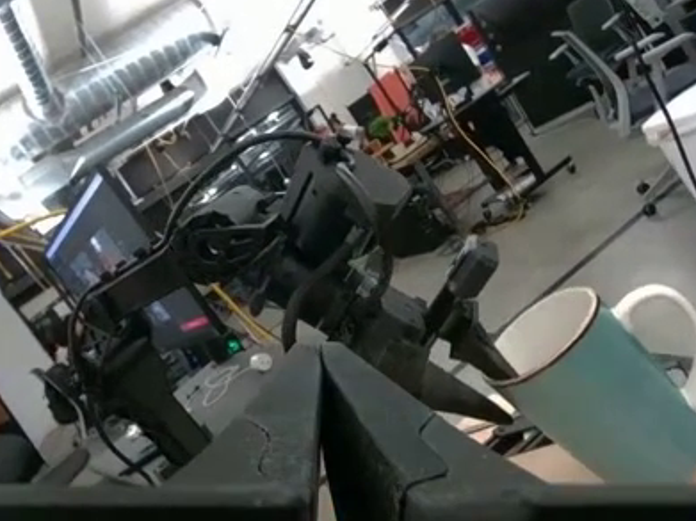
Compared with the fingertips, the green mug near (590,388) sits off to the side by 0.192 m right.
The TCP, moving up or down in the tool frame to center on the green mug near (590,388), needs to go 0.145 m down.
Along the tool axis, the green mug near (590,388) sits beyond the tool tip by 0.216 m.
